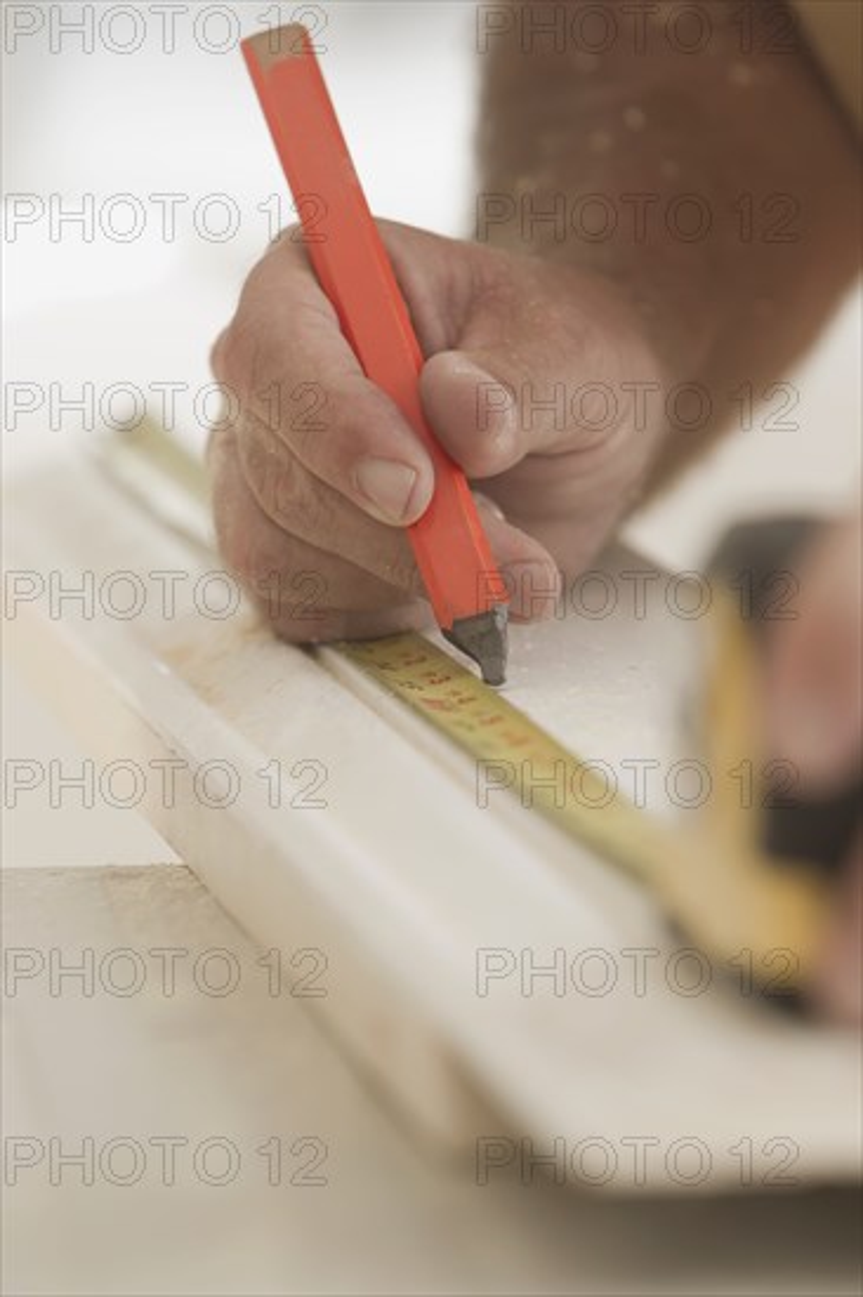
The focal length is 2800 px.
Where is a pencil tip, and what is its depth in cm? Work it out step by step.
Position in the image: (484, 642)
Opposite edges: (475, 616), (501, 682)
Size in the image = √((501 - 475)² + (682 - 616)²) = 71 px
Real size ≈ 1.6 cm
Distance = focal length · real size / size in the image = 2800 · 1.6 / 71 = 63.1 cm
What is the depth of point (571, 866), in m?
0.549
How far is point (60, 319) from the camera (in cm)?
87.3
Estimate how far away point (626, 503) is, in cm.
74.9
